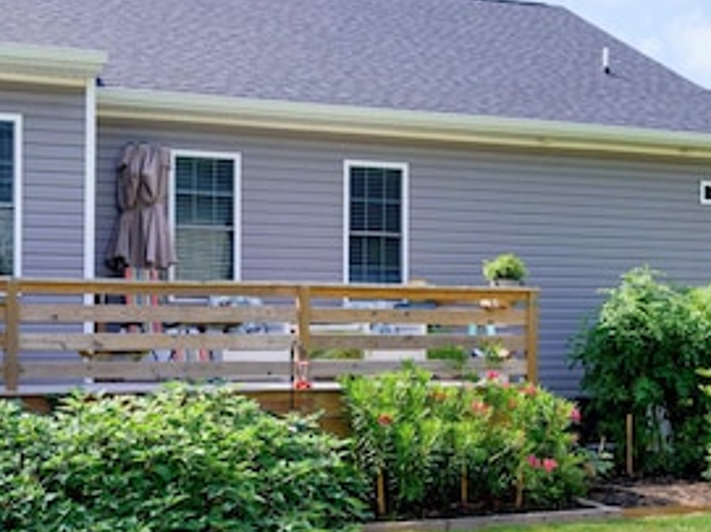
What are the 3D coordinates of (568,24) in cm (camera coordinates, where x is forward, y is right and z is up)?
(1363, 298, 341)

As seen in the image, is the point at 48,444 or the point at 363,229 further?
the point at 363,229

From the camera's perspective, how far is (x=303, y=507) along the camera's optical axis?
18.9 ft

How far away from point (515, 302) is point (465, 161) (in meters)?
2.58

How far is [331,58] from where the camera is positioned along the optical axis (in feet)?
34.3

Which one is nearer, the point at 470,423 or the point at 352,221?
the point at 470,423

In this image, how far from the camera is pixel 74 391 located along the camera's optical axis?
6.37 metres

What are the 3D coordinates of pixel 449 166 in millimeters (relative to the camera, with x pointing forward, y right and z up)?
(10118, 988, 1057)

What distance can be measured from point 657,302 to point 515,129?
7.84ft

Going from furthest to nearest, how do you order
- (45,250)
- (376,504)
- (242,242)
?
(242,242) > (45,250) > (376,504)

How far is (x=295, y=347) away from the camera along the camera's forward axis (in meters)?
7.15

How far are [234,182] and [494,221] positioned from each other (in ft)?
9.49

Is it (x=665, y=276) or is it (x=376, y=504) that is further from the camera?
(x=665, y=276)

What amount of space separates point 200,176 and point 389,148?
204 centimetres

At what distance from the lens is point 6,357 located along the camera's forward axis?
21.0 ft

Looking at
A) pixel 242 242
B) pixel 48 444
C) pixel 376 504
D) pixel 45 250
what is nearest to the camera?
pixel 48 444

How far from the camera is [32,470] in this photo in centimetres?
521

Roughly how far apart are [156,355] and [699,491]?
15.4ft

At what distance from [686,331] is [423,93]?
11.9 feet

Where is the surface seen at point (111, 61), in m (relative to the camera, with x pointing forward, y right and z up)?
(8.99, -2.38, 1.98)

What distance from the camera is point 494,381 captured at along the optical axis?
7.42m

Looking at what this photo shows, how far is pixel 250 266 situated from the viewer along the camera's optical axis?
30.4ft

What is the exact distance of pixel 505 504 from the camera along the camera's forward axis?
22.9ft
